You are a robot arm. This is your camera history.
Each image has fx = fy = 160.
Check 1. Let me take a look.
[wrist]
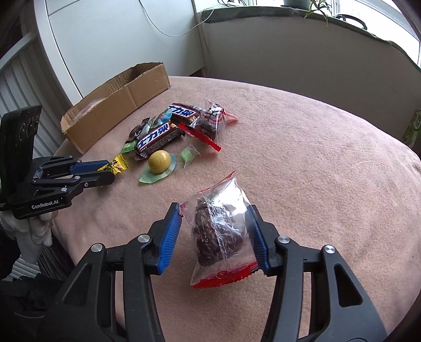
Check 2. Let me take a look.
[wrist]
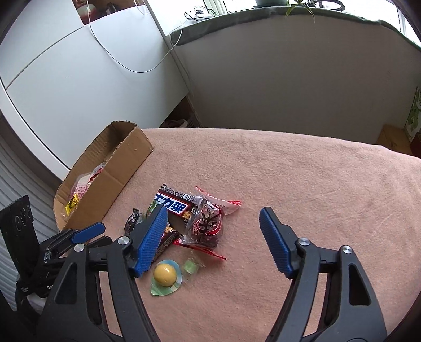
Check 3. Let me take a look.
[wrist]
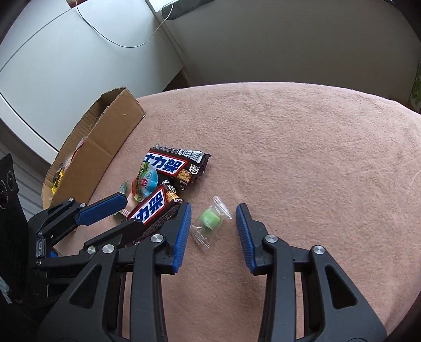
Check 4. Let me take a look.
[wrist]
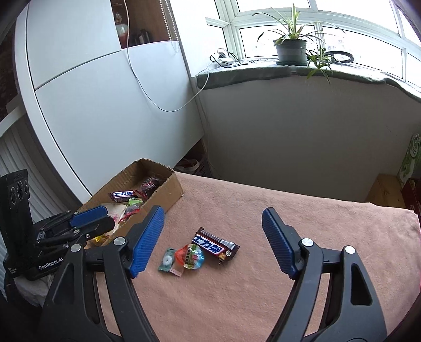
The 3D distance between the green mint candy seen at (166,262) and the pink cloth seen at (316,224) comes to 265 millimeters.
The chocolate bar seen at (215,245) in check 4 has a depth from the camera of 238 millimeters.
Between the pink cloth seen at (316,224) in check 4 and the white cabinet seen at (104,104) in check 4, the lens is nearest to the pink cloth.
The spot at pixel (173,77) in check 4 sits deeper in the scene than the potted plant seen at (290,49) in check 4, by 157 millimeters.
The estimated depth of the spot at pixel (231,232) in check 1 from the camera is 99 millimeters.
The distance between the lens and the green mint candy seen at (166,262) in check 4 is 238 millimeters.
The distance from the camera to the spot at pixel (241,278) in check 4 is 202 millimeters.
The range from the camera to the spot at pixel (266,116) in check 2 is 687 millimeters.
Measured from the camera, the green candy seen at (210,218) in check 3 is 126 millimeters away.
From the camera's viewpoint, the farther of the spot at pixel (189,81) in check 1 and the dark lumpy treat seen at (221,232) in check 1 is the spot at pixel (189,81) in check 1.
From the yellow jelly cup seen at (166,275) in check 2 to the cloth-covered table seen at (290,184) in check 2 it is 176 millimeters.
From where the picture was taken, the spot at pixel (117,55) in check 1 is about 373 millimeters away.
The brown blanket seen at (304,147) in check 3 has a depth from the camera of 130 millimeters.
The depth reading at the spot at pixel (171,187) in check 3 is 145 millimeters.
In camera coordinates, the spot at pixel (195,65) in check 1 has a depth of 698 millimeters.
